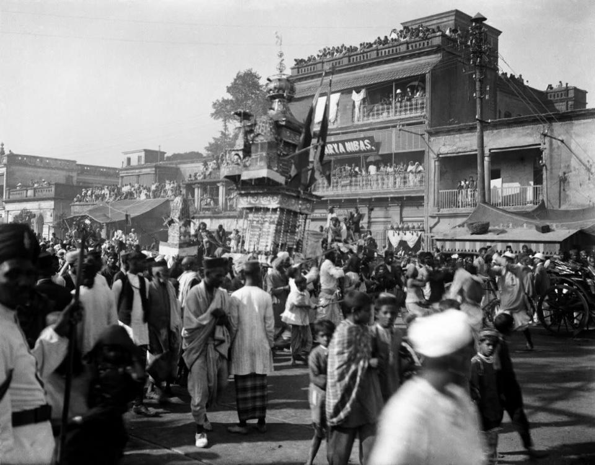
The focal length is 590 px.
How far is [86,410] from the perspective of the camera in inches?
125

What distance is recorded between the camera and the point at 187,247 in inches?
631

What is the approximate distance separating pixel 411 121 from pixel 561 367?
846 inches

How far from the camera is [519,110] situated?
33125mm

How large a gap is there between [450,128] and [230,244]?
1285cm

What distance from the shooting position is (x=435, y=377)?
2545mm

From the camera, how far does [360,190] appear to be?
1182 inches

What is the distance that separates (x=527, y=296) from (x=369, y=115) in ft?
66.3

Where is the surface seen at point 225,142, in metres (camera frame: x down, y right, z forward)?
(-7.26, -5.81, 47.19)

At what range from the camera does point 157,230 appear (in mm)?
33312

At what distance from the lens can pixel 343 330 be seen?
434 centimetres

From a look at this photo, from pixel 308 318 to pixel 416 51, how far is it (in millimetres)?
22114

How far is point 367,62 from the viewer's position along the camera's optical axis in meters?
30.6

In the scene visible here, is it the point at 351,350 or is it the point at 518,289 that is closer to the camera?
the point at 351,350

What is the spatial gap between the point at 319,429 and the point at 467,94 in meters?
28.0

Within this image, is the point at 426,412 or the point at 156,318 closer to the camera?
the point at 426,412

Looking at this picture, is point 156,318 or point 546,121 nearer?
point 156,318

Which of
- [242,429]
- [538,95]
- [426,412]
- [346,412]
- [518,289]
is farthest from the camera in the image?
[538,95]

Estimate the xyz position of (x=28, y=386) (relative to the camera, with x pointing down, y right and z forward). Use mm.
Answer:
(710, -1238, 2701)

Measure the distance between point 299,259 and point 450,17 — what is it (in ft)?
70.5

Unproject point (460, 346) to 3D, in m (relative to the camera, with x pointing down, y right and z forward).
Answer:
(0.50, 0.72, 2.57)

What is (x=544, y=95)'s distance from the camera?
35281 mm

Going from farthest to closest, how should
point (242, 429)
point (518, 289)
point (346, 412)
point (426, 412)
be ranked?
point (518, 289)
point (242, 429)
point (346, 412)
point (426, 412)
